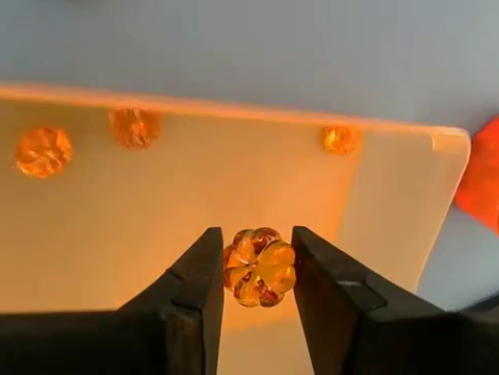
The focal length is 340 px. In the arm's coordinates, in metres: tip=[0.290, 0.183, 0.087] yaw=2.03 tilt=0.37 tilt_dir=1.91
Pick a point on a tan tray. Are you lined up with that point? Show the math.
Tan tray: pixel (158, 188)
Spot straight below the gripper: (261, 244)
Error right in the image ~ -0.017 m
Error up in the image ~ -0.015 m, after correcting for the viewing angle (in raw pixels, the point is above the landing spot)
Image right, in the arm's axes = (cos(yaw), sin(yaw)) = (cos(2.03), sin(2.03)) = (-0.443, 0.896)
Image up, in the arm's axes = (-sin(yaw), cos(yaw)) = (-0.896, -0.443)
Move = error right * image right + error up * image up = -0.017 * (-0.443, 0.896) + (-0.015) * (-0.896, -0.443) = (0.021, -0.009) m
Goal = tip + move = (0.290, 0.183) + (0.021, -0.009) = (0.311, 0.174) m
Distance to move = sqrt(0.021**2 + (-0.009)**2) = 0.023 m
Lined up (within 0.02 m)? 0.023 >= 0.02, so no
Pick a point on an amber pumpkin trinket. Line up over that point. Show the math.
Amber pumpkin trinket: pixel (260, 267)
Spot straight below the gripper: (261, 244)
Error right in the image ~ -0.009 m
Error up in the image ~ 0.005 m, after correcting for the viewing angle (in raw pixels, the point is below the landing spot)
Image right, in the arm's axes = (cos(yaw), sin(yaw)) = (cos(2.03), sin(2.03)) = (-0.443, 0.896)
Image up, in the arm's axes = (-sin(yaw), cos(yaw)) = (-0.896, -0.443)
Move = error right * image right + error up * image up = -0.009 * (-0.443, 0.896) + 0.005 * (-0.896, -0.443) = (0.000, -0.010) m
Goal = tip + move = (0.290, 0.183) + (0.000, -0.010) = (0.290, 0.173) m
Distance to move = sqrt(0.000**2 + (-0.010)**2) = 0.010 m
Lined up before the move (within 0.02 m)? 0.010 < 0.02, so yes
